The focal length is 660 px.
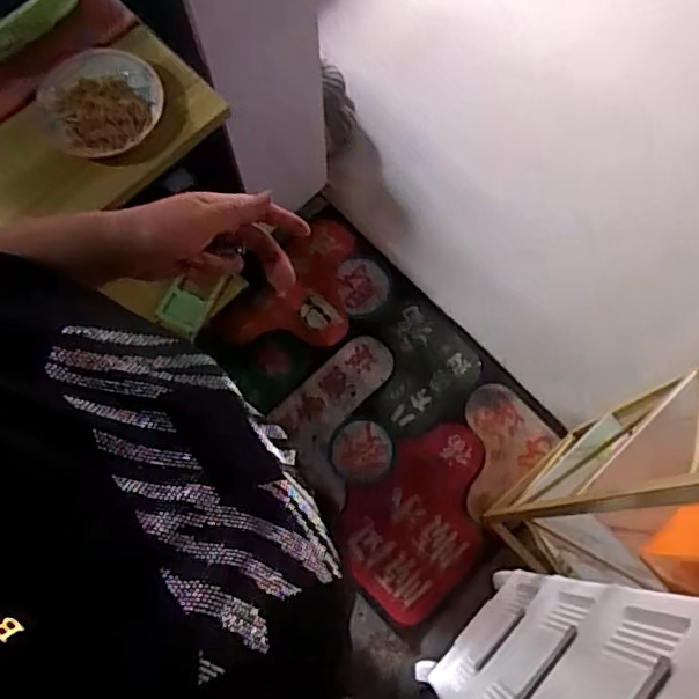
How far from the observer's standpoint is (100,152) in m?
0.901

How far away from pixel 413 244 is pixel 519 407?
45.8cm

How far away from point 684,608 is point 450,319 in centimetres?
96.3

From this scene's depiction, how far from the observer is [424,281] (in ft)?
5.198

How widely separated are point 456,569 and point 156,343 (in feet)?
3.793

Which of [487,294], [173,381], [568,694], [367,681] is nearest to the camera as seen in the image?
[173,381]

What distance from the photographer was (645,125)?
2.009 meters

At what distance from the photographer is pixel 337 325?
1588mm

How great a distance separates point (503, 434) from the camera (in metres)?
1.466

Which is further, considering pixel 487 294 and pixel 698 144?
pixel 698 144

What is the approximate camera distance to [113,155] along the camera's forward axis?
91.1 centimetres

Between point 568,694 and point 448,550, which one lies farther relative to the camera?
point 448,550

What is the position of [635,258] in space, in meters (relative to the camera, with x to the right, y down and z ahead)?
(0.882, -0.280, 2.017)

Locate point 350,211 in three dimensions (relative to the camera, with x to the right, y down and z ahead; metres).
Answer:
(0.001, -0.343, 1.625)

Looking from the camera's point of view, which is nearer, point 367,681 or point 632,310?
point 367,681

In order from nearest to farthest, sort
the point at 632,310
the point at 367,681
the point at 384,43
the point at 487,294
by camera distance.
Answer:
1. the point at 367,681
2. the point at 487,294
3. the point at 384,43
4. the point at 632,310

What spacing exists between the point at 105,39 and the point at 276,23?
508mm

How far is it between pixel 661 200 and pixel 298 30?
125.3 centimetres

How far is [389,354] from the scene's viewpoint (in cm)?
152.7

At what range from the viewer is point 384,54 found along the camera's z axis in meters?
1.797

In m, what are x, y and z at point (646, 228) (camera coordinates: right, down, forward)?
(0.916, -0.373, 2.022)

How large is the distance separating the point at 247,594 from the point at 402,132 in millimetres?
1824

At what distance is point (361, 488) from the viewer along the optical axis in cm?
146.3
